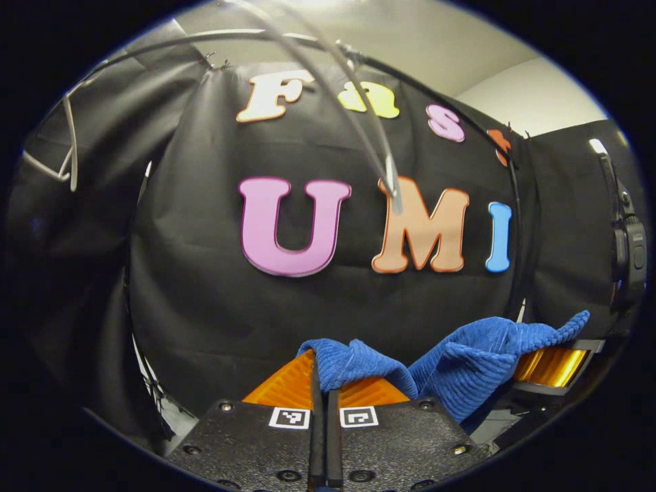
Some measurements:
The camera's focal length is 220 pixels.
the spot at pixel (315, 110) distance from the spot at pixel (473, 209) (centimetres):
62.3
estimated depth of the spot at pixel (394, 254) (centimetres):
54.0
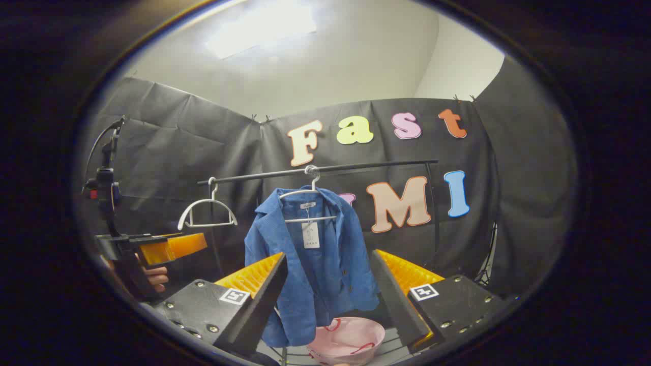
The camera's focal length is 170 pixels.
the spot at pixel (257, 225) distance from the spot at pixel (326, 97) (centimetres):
246.0
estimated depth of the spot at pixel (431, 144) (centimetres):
84.5
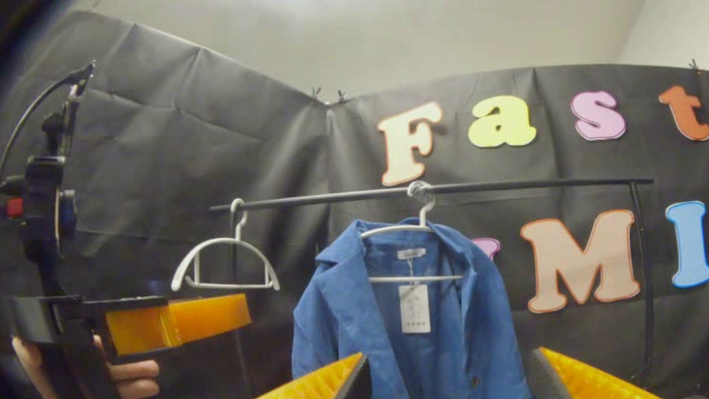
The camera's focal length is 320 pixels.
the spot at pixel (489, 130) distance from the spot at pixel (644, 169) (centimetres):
55.8
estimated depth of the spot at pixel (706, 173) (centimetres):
49.9
